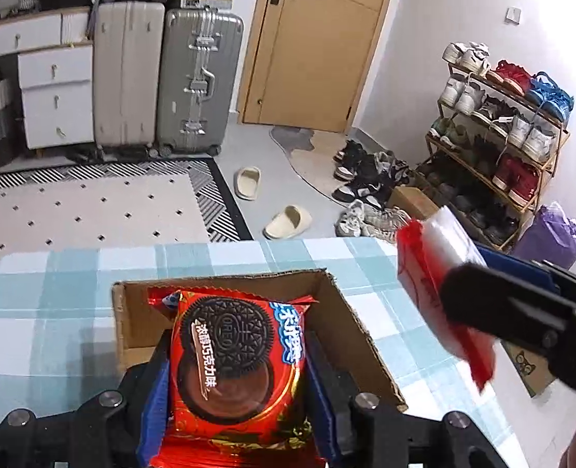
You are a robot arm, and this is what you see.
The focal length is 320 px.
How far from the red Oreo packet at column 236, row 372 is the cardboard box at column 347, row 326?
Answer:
205 mm.
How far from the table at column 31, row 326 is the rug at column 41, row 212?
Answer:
998 mm.
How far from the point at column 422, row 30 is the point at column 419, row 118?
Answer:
695 mm.
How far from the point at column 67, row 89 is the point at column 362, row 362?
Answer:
1527 mm.
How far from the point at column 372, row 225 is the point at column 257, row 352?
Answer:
1428 mm.
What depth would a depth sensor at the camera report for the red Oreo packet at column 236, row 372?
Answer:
88 mm.
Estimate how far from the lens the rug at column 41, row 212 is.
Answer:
982 mm.
